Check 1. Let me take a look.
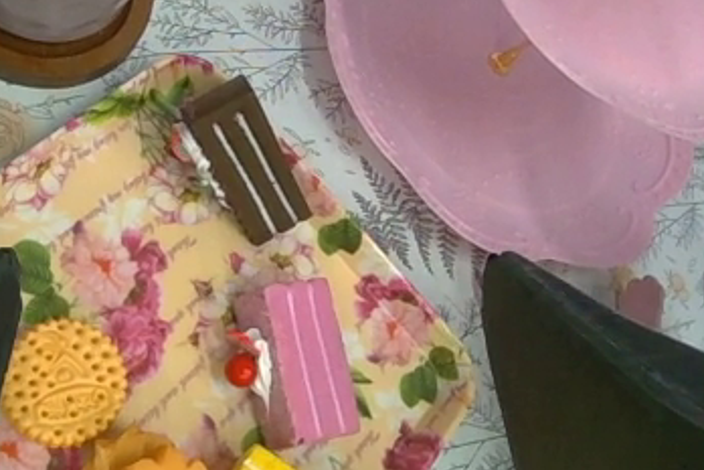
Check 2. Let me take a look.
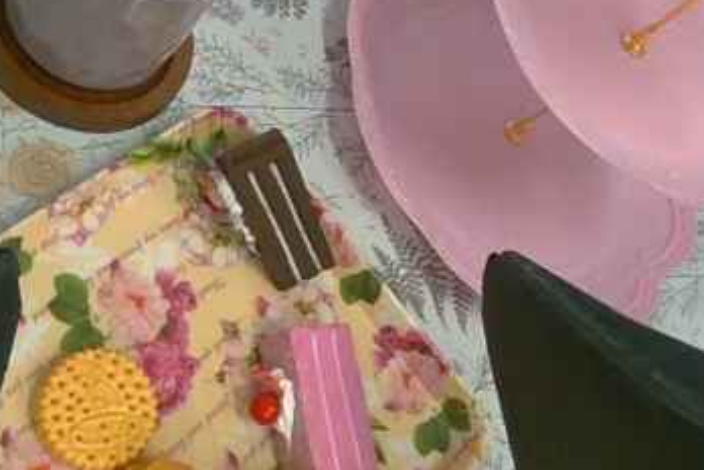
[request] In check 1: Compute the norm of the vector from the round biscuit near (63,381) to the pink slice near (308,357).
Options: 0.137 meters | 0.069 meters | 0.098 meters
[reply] 0.098 meters
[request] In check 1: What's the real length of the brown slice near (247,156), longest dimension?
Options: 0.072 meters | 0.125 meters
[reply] 0.072 meters
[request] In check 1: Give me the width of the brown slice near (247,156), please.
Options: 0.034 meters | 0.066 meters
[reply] 0.034 meters
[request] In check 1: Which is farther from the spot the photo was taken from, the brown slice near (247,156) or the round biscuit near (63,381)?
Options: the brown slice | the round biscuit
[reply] the brown slice
